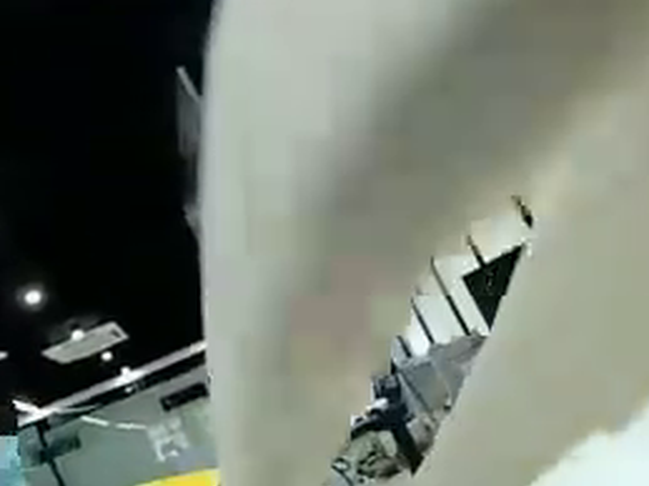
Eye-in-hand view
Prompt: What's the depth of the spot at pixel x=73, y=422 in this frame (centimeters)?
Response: The depth is 515.2 centimeters.

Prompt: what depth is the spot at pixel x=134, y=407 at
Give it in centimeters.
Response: The spot at pixel x=134, y=407 sits about 519.7 centimeters away.

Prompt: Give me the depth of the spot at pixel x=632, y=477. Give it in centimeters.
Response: It's about 36.2 centimeters away.

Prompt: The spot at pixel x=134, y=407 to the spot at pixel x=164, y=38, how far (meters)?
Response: Approximately 4.022 meters.

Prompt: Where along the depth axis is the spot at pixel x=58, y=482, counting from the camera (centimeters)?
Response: Its depth is about 497.6 centimeters.

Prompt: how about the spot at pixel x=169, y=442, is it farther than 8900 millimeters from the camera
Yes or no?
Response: no

